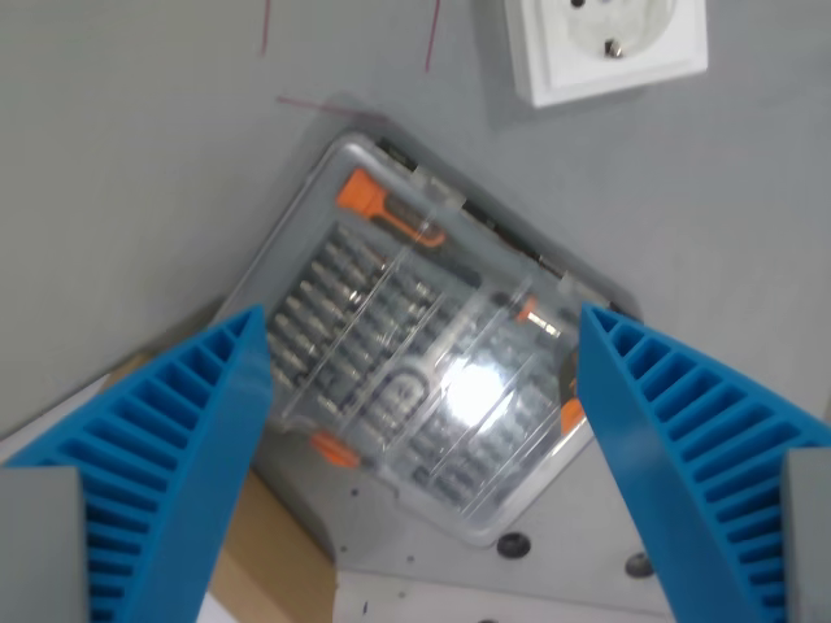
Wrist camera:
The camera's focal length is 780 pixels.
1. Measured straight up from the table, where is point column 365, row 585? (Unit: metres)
0.000 m
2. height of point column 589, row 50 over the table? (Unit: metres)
0.044 m
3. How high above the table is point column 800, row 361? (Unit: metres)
0.000 m
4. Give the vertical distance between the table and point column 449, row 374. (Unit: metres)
0.020 m
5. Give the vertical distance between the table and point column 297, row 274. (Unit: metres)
0.016 m
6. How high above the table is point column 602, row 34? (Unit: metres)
0.034 m
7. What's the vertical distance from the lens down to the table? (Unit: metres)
0.331 m
